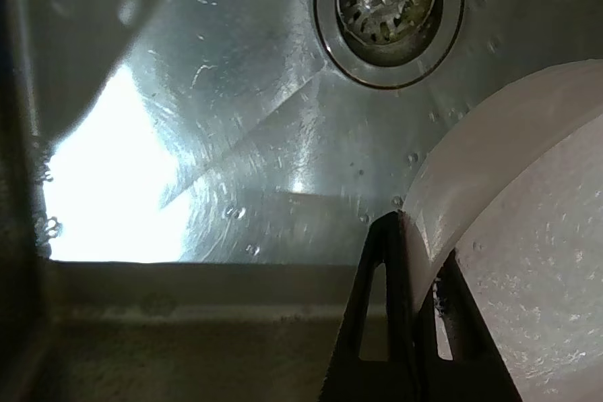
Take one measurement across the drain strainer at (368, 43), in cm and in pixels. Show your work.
True span: about 10.6 cm
Edges: (323, 43), (452, 43)
Span in pixels = 452 - 323 = 129 px
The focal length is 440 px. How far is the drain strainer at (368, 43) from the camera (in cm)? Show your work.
Depth = focal length * true span / span in pixels = 440 * 10.6 / 129 = 36.2 cm
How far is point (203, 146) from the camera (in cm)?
33.1
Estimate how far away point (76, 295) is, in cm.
34.9
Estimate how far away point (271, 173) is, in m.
0.356
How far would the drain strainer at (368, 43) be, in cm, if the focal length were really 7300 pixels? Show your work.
Depth = focal length * true span / span in pixels = 7300 * 10.6 / 129 = 599.8 cm
